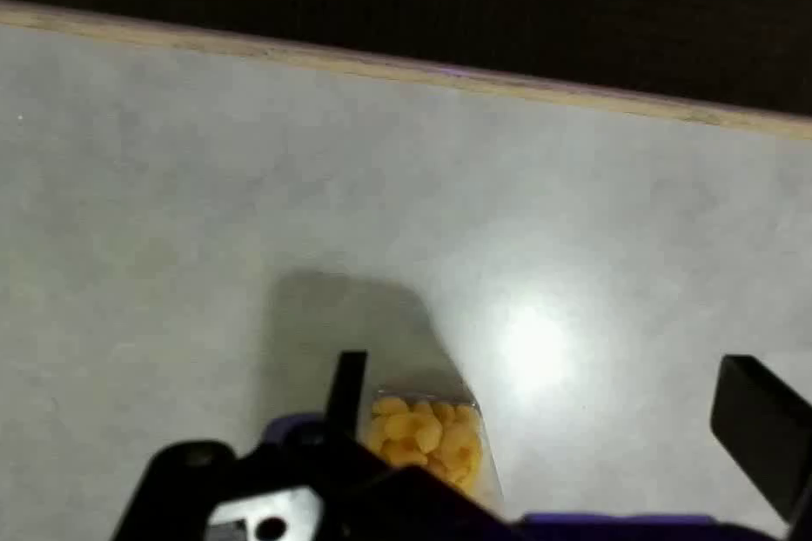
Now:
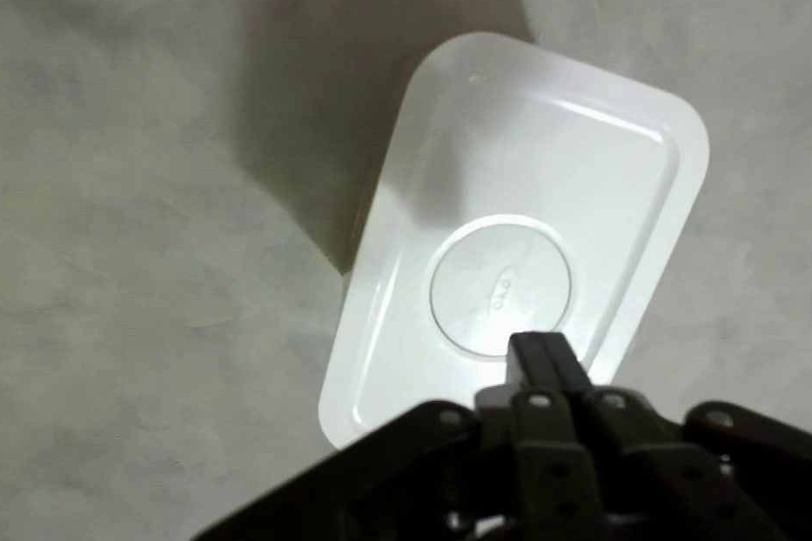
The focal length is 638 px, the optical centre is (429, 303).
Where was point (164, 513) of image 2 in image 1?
out of view
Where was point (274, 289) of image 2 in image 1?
hidden
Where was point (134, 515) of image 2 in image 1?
out of view
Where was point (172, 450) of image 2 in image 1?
out of view
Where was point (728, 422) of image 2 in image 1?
on the gripper
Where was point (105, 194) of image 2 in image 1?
hidden
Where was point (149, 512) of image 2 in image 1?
out of view
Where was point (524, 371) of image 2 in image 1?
on the gripper
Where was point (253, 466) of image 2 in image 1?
out of view
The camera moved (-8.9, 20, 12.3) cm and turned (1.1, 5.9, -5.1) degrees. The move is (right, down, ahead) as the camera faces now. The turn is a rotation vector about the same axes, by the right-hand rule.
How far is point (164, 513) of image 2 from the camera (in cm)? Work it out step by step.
Match in image 1: out of view, so can't triangulate
Depth by eye ≈ 45.1 cm
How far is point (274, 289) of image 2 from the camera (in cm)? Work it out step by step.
Match in image 1: hidden, so can't triangulate
Depth by eye ≈ 39.2 cm
